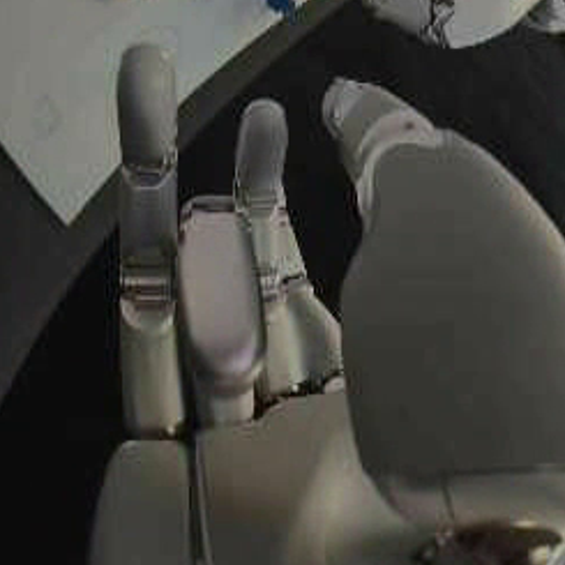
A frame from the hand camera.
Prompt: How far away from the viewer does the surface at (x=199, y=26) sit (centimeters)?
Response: 19 cm.

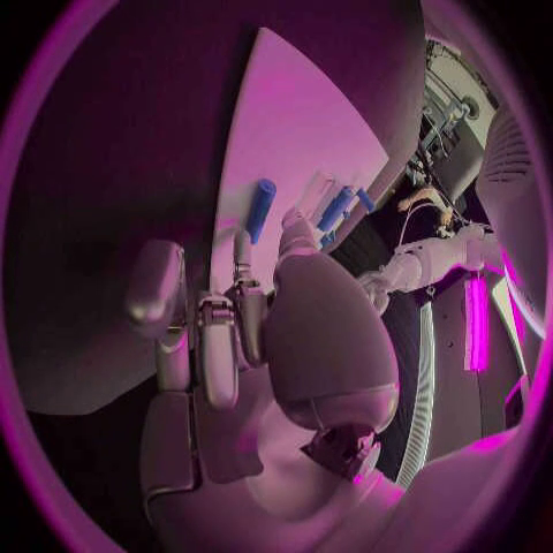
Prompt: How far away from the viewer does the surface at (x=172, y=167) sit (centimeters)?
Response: 7 cm.

